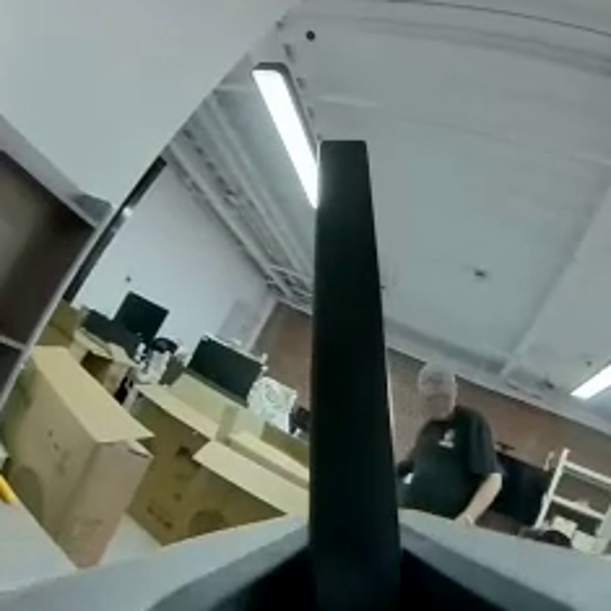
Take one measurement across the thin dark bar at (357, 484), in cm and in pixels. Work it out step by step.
Actual size: about 1.7 cm
Edge pixels: (310, 486), (393, 483)
Size in the image = sqrt((393 - 310)^2 + (486 - 483)^2) = 83 px
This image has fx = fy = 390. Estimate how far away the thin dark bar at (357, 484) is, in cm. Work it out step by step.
Depth = focal length * actual size / size in the image = 390 * 1.7 / 83 = 8.0 cm
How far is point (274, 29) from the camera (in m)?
1.919
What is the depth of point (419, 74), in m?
1.857
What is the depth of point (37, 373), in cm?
119.8
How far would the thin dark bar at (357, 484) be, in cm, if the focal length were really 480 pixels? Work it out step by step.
Depth = focal length * actual size / size in the image = 480 * 1.7 / 83 = 9.8 cm
